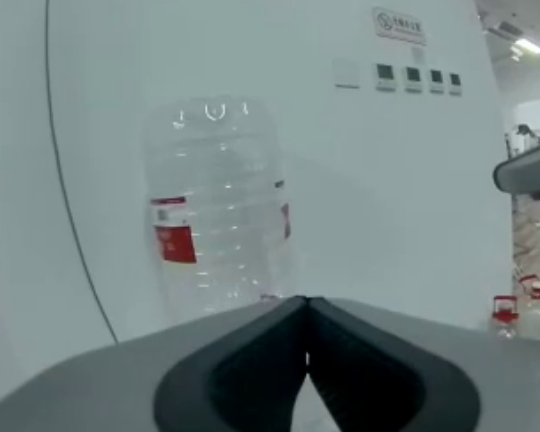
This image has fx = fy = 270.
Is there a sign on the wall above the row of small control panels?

Yes, a small sign with red markings is on the wall above them.

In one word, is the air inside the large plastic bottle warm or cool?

Unknown

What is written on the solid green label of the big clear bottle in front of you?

Its label is red and white, not green.

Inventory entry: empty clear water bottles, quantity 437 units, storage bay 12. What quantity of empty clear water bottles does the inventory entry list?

437 units

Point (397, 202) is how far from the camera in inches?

31.6 in

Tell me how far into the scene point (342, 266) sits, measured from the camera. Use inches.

30.1 in

